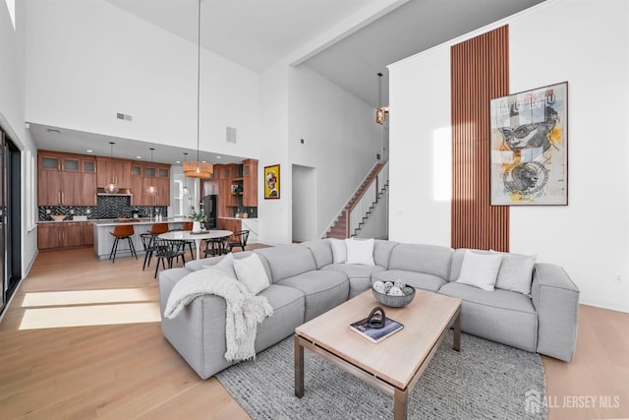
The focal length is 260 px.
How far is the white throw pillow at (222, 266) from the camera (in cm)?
254.5
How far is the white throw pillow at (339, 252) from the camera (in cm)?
391.8
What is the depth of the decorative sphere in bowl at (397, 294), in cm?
215.0
